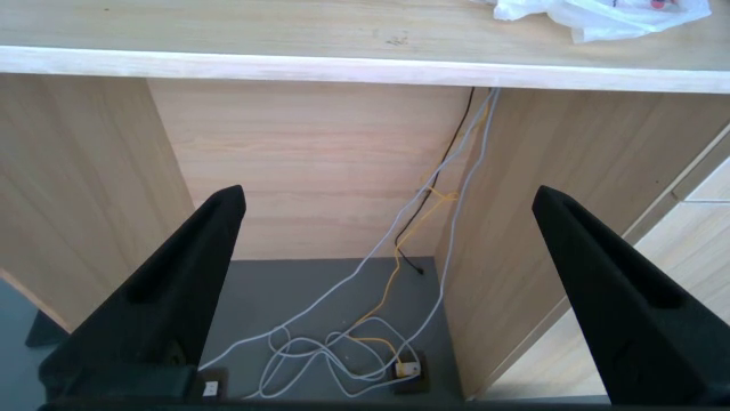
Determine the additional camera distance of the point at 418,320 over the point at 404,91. 32.6 centimeters.
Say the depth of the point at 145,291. 8.7 centimeters.
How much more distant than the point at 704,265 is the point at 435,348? 63.0 centimeters.
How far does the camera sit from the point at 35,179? 51.0 centimeters.
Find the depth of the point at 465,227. 103.2 centimeters.
